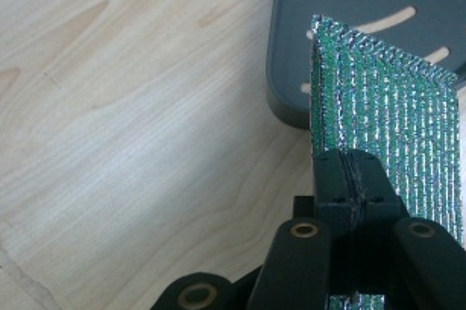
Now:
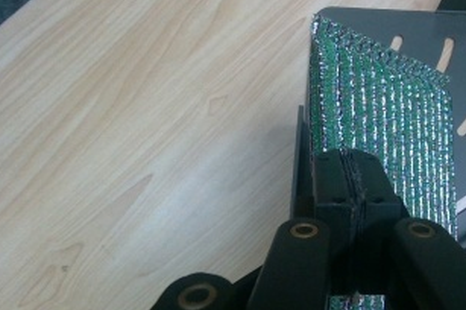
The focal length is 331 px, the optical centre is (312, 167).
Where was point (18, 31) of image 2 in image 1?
out of view
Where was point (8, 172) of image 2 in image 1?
out of view
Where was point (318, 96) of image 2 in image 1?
moved
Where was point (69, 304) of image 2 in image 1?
[2, 134]
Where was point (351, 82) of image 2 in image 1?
moved
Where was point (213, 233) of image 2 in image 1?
[179, 67]
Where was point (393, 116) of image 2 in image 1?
moved
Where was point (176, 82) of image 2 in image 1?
out of view
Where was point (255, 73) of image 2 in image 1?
out of view
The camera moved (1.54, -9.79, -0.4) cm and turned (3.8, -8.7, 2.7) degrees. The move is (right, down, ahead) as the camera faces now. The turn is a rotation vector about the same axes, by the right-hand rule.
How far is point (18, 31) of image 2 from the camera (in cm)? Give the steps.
Same point in image 1: out of view, so can't triangulate
Depth ≈ 27.9 cm
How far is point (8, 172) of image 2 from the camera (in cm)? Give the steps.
Same point in image 1: out of view, so can't triangulate
Depth ≈ 25.8 cm
